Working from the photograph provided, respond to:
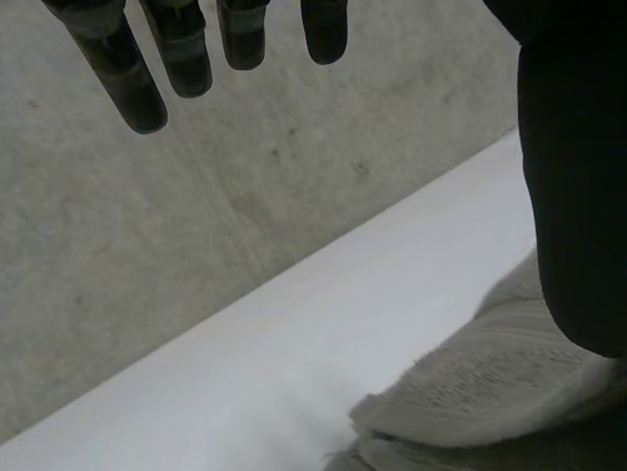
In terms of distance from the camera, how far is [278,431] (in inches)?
12.83

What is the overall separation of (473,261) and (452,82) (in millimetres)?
473

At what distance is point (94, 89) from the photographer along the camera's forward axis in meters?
0.600

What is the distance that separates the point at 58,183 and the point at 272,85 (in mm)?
297

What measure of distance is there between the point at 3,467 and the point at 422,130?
2.266 feet

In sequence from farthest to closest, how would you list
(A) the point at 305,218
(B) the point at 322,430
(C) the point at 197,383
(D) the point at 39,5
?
(A) the point at 305,218 → (D) the point at 39,5 → (C) the point at 197,383 → (B) the point at 322,430

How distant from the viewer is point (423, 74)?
2.576 feet

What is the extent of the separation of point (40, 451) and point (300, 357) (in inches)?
11.38

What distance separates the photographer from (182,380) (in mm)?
491

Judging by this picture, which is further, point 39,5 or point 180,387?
point 39,5

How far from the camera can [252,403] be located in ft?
1.241

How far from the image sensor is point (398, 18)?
0.765 metres

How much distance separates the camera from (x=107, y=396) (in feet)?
1.808

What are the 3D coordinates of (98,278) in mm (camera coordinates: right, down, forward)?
(-258, 52, 604)

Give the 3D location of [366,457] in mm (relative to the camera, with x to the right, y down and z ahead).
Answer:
(26, 110, 238)

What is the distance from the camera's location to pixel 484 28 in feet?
2.739

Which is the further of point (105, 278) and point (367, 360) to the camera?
point (105, 278)

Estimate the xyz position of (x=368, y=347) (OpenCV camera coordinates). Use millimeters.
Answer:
(43, 87, 376)

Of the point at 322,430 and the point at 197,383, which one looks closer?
the point at 322,430

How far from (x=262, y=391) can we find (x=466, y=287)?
18.4 cm

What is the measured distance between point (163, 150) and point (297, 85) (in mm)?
208

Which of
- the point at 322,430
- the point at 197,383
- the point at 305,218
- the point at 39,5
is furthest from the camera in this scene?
the point at 305,218

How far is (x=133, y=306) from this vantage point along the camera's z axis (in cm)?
62.1
